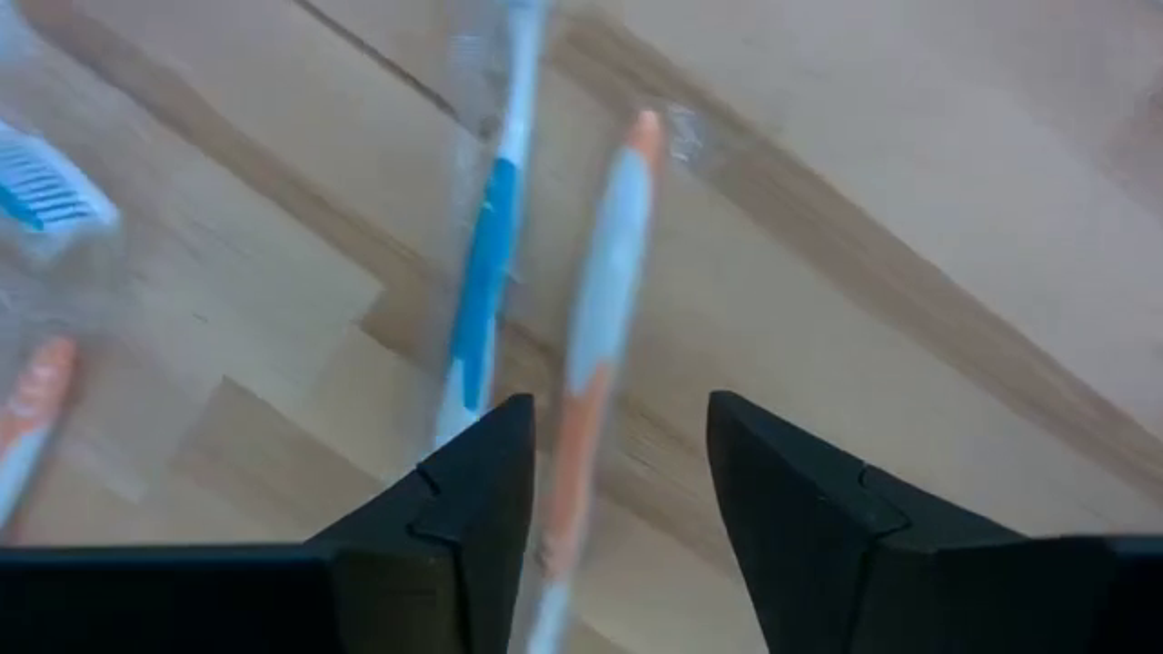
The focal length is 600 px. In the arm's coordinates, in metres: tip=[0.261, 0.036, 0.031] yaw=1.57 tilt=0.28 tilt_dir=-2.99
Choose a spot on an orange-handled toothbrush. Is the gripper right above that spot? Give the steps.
Orange-handled toothbrush: pixel (586, 364)
Going straight down, the gripper lands at: (627, 380)
Error right in the image ≈ -0.010 m
Error up in the image ≈ 0.004 m
Image right, in the arm's axes = (cos(yaw), sin(yaw)) = (cos(1.57), sin(1.57)) = (0.001, 1.000)
Image up, in the arm's axes = (-sin(yaw), cos(yaw)) = (-1.000, 0.001)
Move = error right * image right + error up * image up = -0.010 * (0.001, 1.000) + 0.004 * (-1.000, 0.001) = (-0.004, -0.010) m
Goal = tip + move = (0.261, 0.036) + (-0.004, -0.010) = (0.257, 0.026) m
Length of the move = sqrt((-0.004)^2 + (-0.010)^2) = 0.011 m
Lined up (within 0.02 m)? 0.011 < 0.02, so yes
